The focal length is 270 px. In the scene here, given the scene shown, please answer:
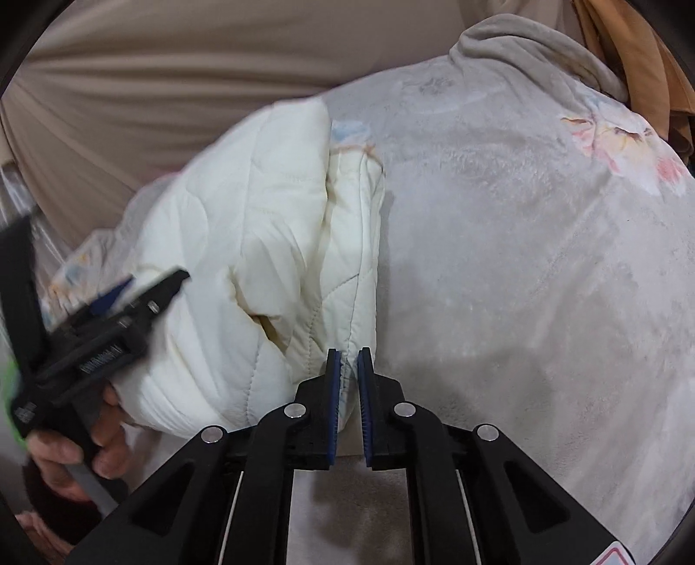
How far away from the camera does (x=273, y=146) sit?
0.154m

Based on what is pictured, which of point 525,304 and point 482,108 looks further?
point 482,108

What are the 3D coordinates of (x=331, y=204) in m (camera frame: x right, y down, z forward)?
(-0.011, -0.053, 0.157)

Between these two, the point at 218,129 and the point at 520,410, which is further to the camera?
the point at 218,129

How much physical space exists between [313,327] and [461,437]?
84mm

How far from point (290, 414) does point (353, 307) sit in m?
0.072

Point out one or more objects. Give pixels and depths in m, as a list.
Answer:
- grey flowery blanket [521,261]: 0.152 m
- puffy white quilted coat [243,244]: 0.119 m

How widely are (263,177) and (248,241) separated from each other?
0.050 m

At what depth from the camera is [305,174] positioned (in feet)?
0.471

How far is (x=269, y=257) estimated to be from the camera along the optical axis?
0.381ft

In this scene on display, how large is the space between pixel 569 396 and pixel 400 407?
0.101 metres

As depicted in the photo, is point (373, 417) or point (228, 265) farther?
point (228, 265)

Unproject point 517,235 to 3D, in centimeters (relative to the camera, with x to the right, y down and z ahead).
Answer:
(12.2, -4.1, 16.4)

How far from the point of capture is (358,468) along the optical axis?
12.4cm

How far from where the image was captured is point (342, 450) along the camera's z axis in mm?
130

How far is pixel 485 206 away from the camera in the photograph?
192mm

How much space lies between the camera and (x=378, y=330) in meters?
0.169

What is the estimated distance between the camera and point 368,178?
0.566 feet
